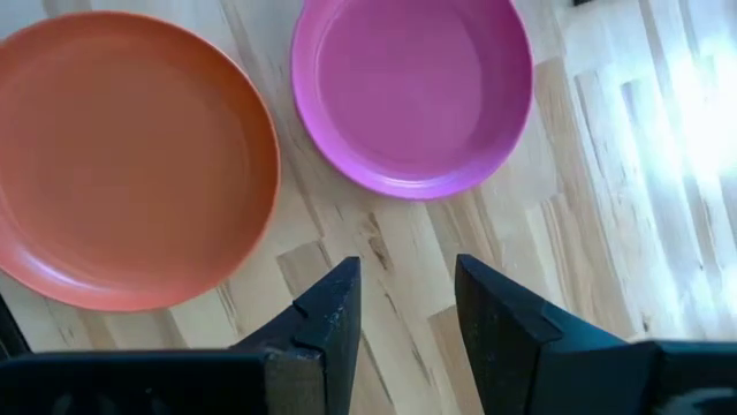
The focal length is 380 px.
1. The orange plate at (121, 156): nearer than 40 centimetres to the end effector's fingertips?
Yes.
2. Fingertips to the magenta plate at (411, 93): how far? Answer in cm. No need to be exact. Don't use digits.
Twenty-three centimetres.
